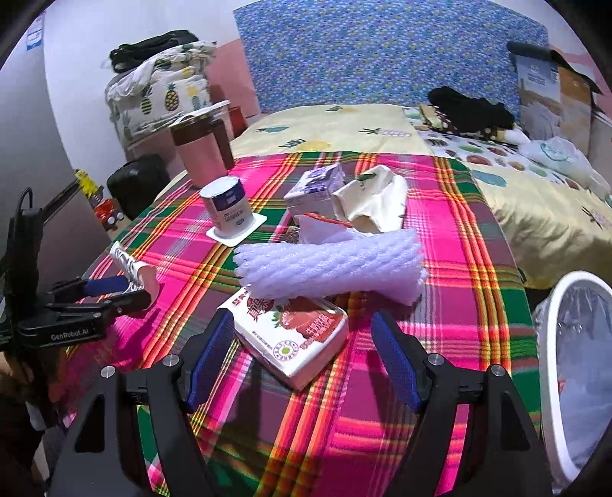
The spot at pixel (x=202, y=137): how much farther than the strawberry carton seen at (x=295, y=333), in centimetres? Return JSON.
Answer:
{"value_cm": 21.1}
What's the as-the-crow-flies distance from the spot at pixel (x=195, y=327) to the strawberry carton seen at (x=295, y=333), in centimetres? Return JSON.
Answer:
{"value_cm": 10.5}
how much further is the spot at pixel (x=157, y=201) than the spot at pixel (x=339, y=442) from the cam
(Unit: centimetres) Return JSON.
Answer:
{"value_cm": 31.2}
